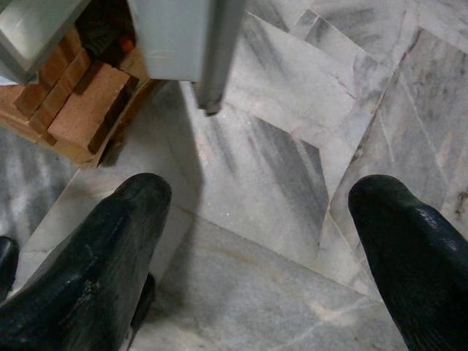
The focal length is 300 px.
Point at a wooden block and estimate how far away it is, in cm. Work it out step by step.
Pixel: (82, 124)
Opposite edges: (70, 143), (115, 69)
Size in the image = √((115 - 70)² + (143 - 69)²) = 87 px
Physical size ≈ 20.3 cm
Depth = focal length × physical size / size in the image = 300 × 20.3 / 87 = 70.0 cm
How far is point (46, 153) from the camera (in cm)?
68.8
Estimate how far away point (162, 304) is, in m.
0.663
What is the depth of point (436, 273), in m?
0.063
